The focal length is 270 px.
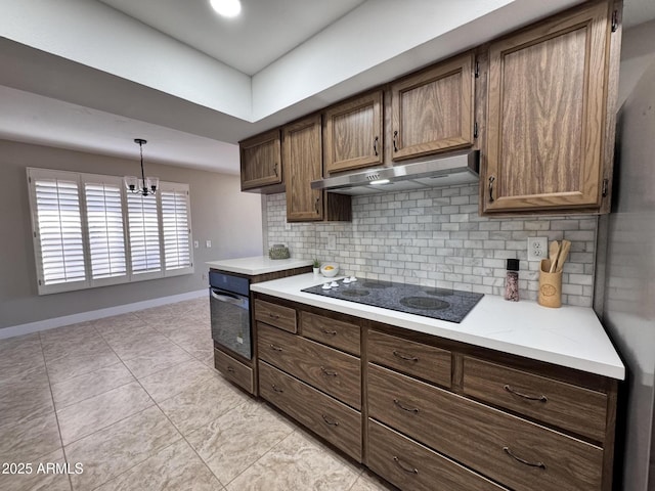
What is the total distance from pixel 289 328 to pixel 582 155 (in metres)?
1.72

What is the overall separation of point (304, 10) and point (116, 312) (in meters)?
4.97

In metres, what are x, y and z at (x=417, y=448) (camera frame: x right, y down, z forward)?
(0.42, 0.95, 1.24)

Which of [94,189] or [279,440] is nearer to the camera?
[279,440]

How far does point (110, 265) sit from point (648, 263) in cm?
551

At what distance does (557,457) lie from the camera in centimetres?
91

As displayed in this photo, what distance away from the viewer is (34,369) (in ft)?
8.83

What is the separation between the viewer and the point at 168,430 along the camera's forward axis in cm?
186

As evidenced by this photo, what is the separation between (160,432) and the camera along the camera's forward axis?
1.84 metres

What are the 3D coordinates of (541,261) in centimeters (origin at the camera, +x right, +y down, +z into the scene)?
(113, 8, 139)

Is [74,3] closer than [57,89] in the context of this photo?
Yes

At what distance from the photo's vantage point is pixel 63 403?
2.17 meters

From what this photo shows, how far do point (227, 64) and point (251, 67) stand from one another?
167mm

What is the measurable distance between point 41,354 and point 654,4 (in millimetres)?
5448

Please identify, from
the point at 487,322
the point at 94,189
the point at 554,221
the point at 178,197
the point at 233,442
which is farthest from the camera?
the point at 178,197

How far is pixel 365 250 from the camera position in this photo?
2.17 metres

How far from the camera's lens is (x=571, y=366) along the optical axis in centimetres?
86

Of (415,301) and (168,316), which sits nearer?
(415,301)

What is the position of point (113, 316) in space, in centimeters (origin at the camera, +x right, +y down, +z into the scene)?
(-344, 114, 425)

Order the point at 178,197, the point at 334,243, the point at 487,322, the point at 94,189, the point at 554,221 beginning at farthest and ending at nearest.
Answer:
the point at 178,197, the point at 94,189, the point at 334,243, the point at 554,221, the point at 487,322

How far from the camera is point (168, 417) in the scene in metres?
1.98

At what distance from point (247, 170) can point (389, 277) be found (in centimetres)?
166

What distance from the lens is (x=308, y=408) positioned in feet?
5.62
